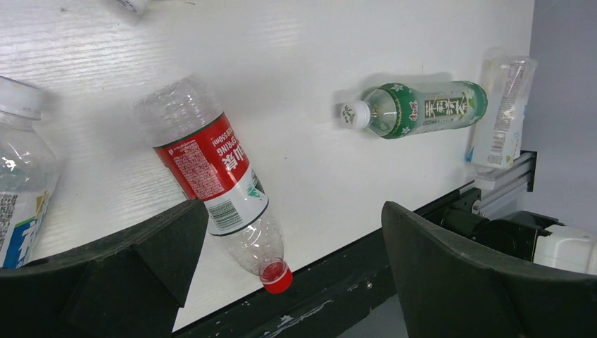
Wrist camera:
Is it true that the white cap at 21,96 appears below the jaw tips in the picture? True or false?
False
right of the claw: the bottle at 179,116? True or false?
False
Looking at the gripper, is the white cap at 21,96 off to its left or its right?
Left
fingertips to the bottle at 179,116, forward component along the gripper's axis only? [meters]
0.09 meters
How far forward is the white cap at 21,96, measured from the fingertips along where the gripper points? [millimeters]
67 millimeters
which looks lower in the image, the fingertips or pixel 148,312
Pixel 148,312
